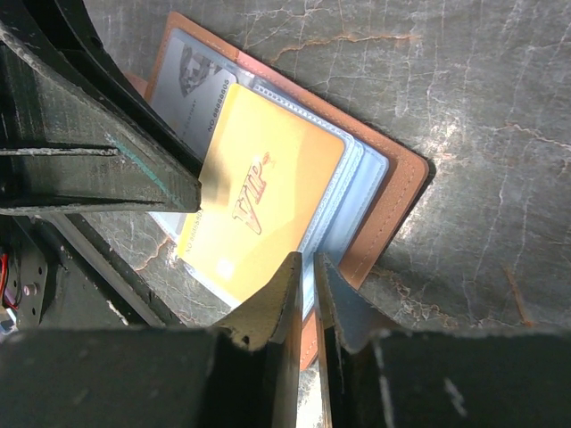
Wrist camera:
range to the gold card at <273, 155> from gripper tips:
43 millimeters
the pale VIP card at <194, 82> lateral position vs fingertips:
left by 55 millimeters
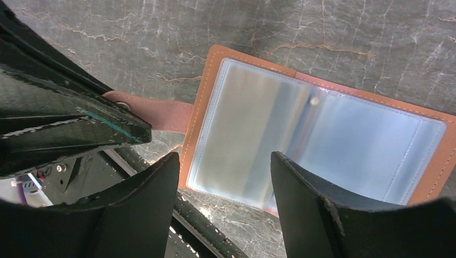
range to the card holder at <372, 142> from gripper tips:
92 millimeters
